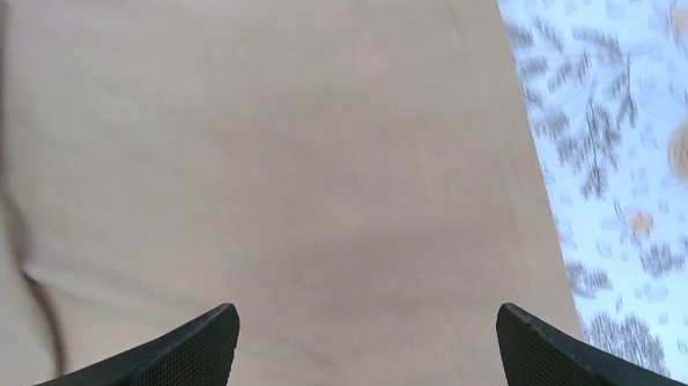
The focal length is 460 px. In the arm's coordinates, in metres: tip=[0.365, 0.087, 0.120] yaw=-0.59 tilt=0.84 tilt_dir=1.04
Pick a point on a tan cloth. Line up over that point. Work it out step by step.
Tan cloth: pixel (302, 149)
Spot straight below the gripper: (382, 283)
Offset right in the picture ~ -0.044 m
Offset up in the picture ~ 0.075 m
Picture right, in the arm's axes = (cos(yaw), sin(yaw)) = (cos(-0.59), sin(-0.59)) = (0.831, -0.556)
Picture up, in the arm's axes = (-sin(yaw), cos(yaw)) = (0.556, 0.831)
Move = offset right * picture right + offset up * picture up = -0.044 * (0.831, -0.556) + 0.075 * (0.556, 0.831) = (0.005, 0.087) m
Goal = tip + move = (0.365, 0.087) + (0.005, 0.087) = (0.370, 0.174) m
Length of the move = sqrt(0.005**2 + 0.087**2) = 0.087 m
Already lined up (within 0.02 m)? 0.087 >= 0.02, so no
